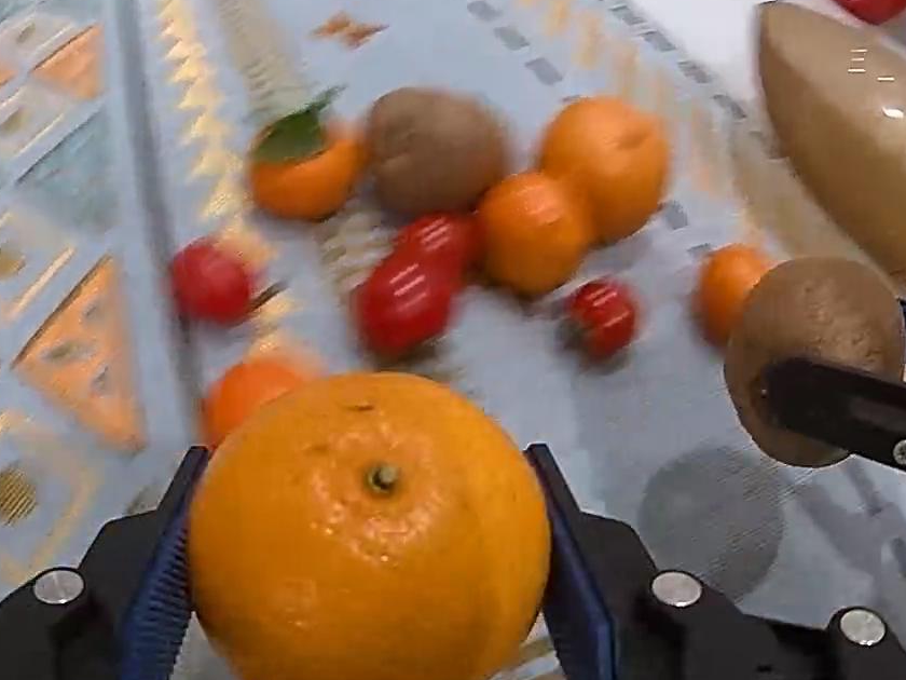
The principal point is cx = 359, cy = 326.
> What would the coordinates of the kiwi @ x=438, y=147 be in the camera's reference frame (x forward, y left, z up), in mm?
[238, -28, 54]
